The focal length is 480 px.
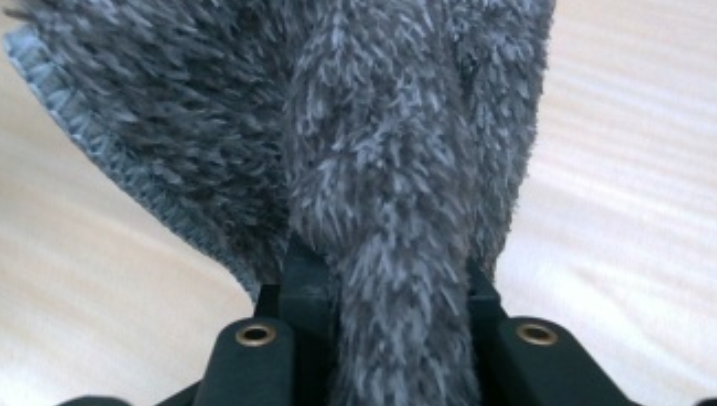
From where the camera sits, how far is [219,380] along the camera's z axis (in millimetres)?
61

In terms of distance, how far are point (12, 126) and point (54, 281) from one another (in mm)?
99

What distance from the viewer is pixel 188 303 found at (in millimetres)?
197

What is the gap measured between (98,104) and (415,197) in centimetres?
6.9

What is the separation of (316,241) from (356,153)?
0.016 metres

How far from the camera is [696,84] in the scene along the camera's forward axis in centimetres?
26.6

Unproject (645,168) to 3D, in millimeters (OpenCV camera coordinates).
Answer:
(136, -16, 237)

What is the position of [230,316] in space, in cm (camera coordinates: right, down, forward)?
(-5.4, 4.8, 19.5)

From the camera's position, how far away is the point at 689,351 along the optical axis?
19.3cm

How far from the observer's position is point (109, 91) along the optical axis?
0.095m

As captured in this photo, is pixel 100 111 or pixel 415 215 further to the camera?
pixel 100 111

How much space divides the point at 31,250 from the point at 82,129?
0.147 m

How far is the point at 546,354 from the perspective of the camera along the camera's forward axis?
0.068m

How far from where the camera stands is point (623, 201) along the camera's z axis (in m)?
0.228

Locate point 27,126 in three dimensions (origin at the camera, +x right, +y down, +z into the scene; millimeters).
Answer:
(-175, -40, 242)

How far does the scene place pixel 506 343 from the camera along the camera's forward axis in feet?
0.231

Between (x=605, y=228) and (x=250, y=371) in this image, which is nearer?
(x=250, y=371)

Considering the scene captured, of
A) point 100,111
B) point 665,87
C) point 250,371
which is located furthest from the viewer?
point 665,87

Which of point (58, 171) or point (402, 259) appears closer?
point (402, 259)

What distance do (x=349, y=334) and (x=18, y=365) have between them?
183 mm

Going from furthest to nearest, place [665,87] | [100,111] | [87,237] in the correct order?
[665,87] → [87,237] → [100,111]

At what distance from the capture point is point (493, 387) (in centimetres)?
7.2
